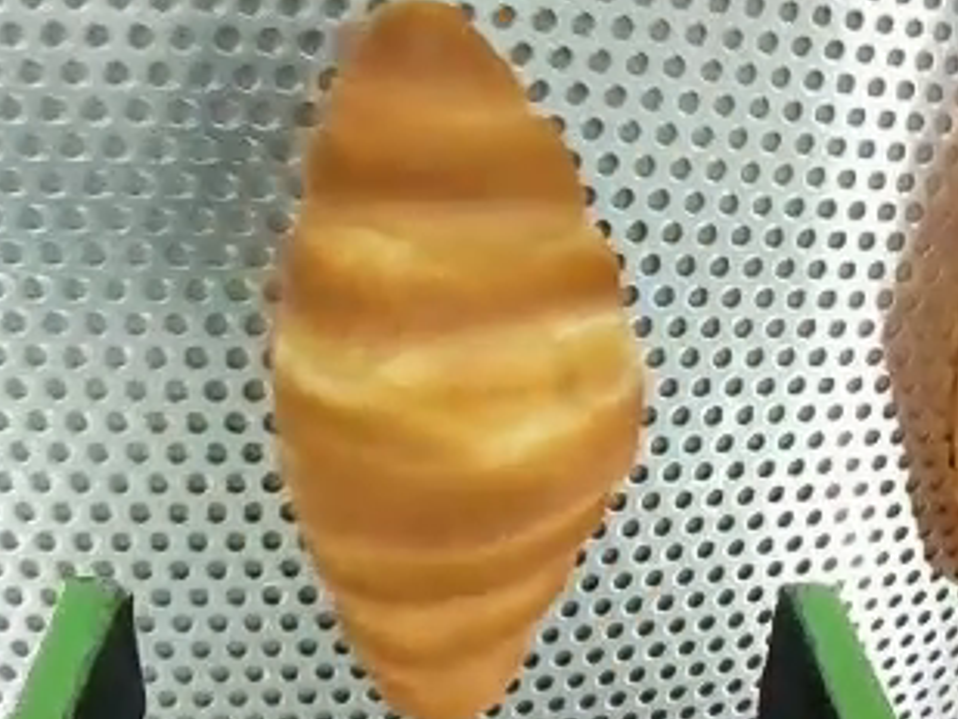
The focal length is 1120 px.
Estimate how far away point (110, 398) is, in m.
0.22
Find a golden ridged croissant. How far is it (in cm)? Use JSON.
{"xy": [454, 345], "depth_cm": 18.2}
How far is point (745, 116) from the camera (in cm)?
22.8
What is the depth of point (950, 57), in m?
0.23
